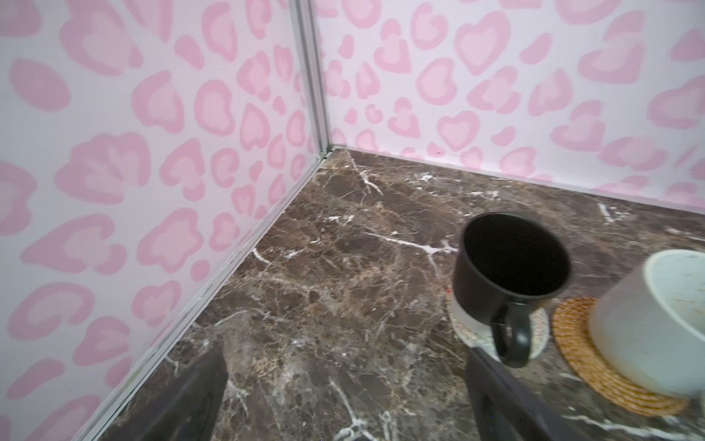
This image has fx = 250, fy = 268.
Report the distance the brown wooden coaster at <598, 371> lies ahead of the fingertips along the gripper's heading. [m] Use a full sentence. The fingertips would come level with the brown wooden coaster at <598, 371> after a forward move of 0.091 m.
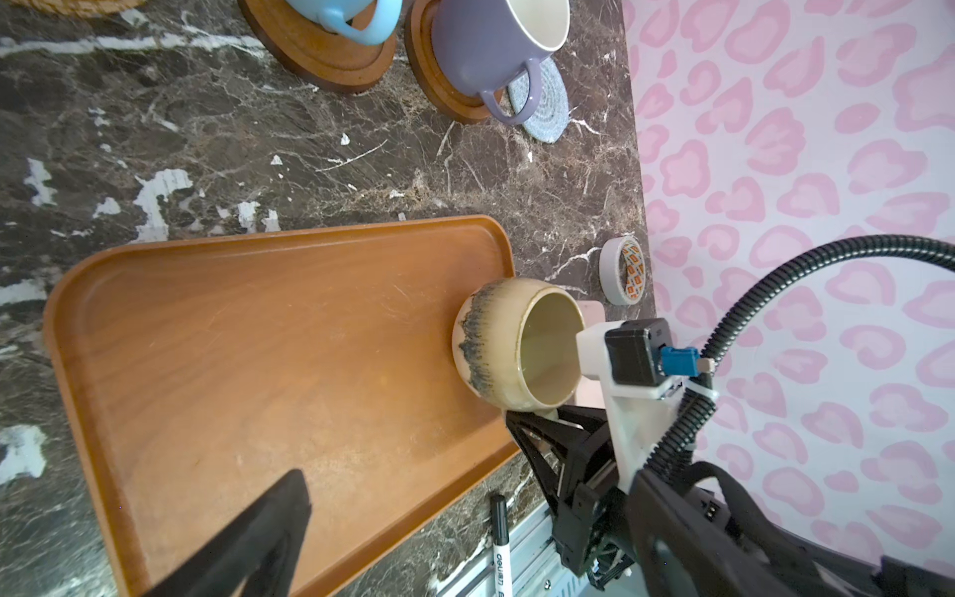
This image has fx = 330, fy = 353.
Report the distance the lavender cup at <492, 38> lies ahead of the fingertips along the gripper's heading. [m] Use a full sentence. The fingertips would come level with the lavender cup at <492, 38> after a forward move of 0.246 m.
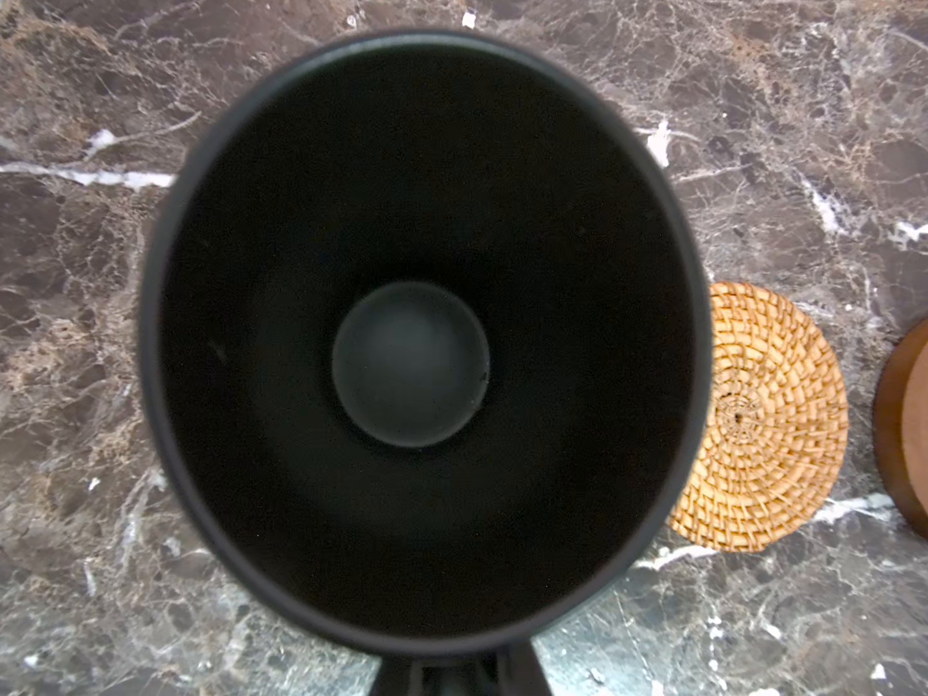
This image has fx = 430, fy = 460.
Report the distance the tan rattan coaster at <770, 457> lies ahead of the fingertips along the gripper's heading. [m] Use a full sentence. The fingertips would come level with the tan rattan coaster at <770, 457> after a forward move of 0.089 m.
